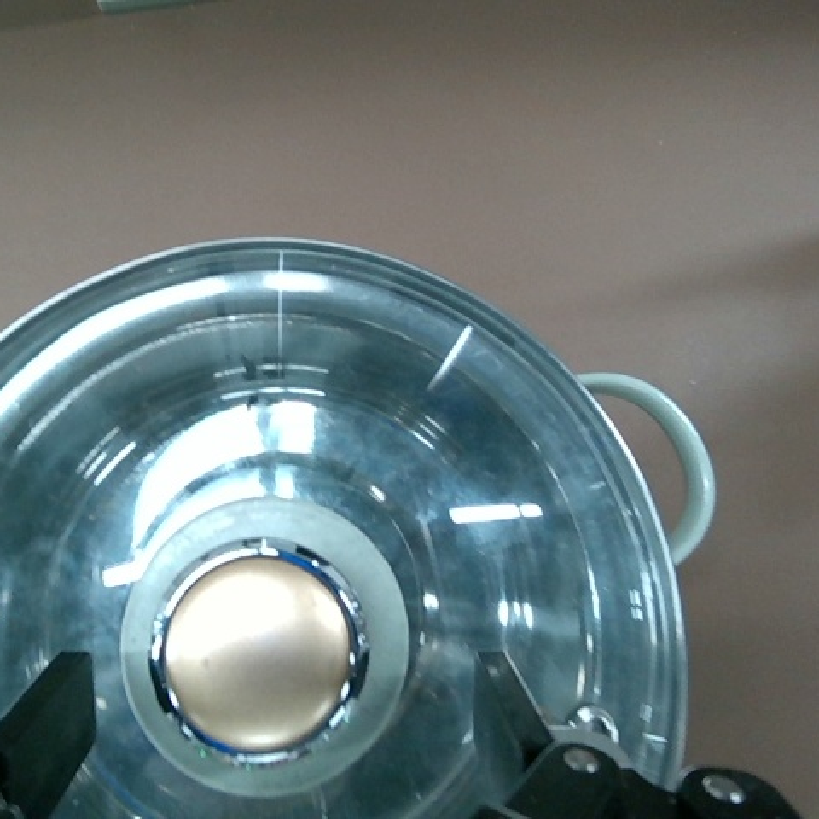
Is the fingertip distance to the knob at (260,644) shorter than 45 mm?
yes
